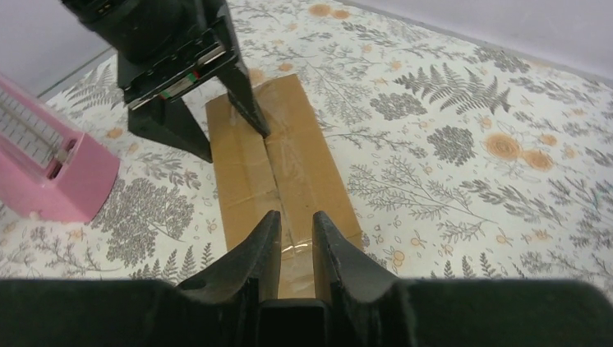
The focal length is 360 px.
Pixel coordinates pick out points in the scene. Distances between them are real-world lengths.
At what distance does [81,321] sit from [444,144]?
0.460 meters

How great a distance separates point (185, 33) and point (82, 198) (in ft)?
0.856

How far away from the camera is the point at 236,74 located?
245mm

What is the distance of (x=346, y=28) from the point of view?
596 millimetres

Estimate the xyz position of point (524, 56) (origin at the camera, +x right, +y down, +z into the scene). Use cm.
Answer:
(32.5, -17.5, 53.3)

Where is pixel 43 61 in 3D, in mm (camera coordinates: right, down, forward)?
(-457, -195, 601)

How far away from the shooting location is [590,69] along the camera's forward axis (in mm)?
519

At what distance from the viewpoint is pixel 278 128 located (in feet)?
1.014

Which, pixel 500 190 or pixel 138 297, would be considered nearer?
pixel 138 297

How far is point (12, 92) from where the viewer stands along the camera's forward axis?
33.2cm

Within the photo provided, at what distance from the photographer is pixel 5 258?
0.387 metres

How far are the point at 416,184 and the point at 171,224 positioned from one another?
285 mm

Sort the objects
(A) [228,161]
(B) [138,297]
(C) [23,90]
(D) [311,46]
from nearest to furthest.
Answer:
(B) [138,297] < (A) [228,161] < (C) [23,90] < (D) [311,46]

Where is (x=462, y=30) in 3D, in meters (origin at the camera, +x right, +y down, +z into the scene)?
(0.257, -0.236, 0.591)

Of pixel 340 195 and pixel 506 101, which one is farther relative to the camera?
pixel 506 101

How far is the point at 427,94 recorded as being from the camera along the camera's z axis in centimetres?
49.7

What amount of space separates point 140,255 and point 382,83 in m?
0.388

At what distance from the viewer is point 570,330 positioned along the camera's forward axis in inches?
1.20

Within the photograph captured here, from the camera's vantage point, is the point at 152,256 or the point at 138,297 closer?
the point at 138,297

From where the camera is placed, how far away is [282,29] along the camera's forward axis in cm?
60.6

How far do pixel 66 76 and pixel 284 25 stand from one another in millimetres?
384

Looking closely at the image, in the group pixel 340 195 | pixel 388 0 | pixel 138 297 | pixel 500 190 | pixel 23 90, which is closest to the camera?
pixel 138 297

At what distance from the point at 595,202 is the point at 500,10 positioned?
1.025 feet
